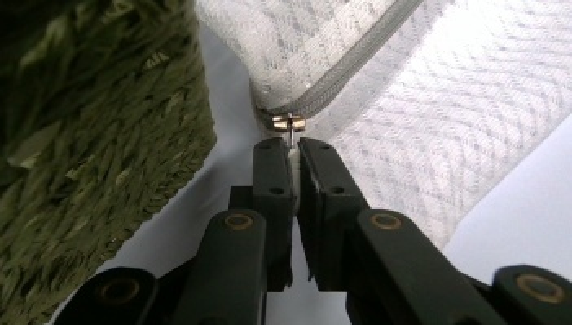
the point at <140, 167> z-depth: 7.4 cm.
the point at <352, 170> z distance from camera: 11.3 cm.
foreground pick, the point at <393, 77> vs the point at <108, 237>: The point at <108, 237>.
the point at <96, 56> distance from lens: 3.7 cm.
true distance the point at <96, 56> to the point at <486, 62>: 14.0 cm.
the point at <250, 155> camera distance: 11.9 cm.
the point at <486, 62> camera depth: 13.6 cm.
